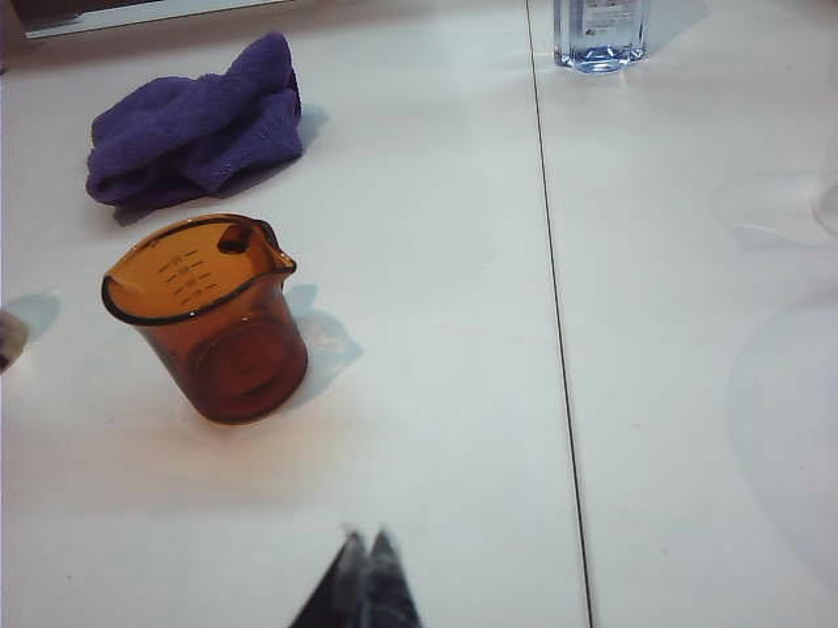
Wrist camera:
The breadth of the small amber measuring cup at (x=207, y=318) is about 5.8 centimeters.
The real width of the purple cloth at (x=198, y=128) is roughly 13.4 centimeters.
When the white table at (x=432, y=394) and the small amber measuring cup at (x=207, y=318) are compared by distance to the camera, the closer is the small amber measuring cup.
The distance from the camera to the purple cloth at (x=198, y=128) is 34.2 centimeters.
